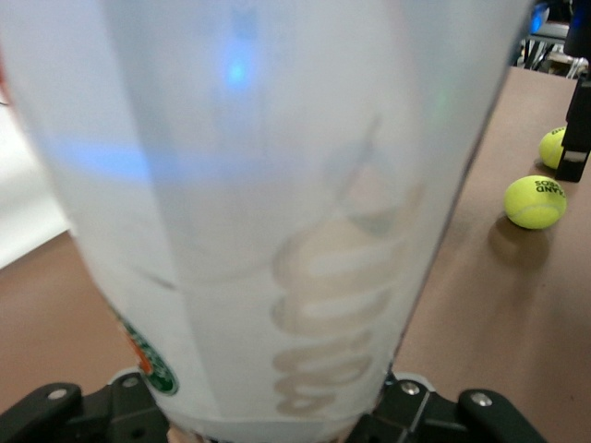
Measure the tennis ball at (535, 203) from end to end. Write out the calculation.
Actual span ≈ 6.7 cm
Edges: (535, 175), (535, 228)
Span in the image = 228 − 175 = 53 px
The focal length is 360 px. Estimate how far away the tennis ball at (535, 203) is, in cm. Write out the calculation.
Depth = focal length × actual span ÷ span in the image = 360 × 6.7 ÷ 53 = 45.5 cm
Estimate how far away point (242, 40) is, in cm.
6.2
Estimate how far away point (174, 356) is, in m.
0.086
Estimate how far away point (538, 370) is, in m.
0.326
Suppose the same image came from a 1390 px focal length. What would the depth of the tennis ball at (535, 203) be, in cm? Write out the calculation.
Depth = focal length × actual span ÷ span in the image = 1390 × 6.7 ÷ 53 = 175.7 cm
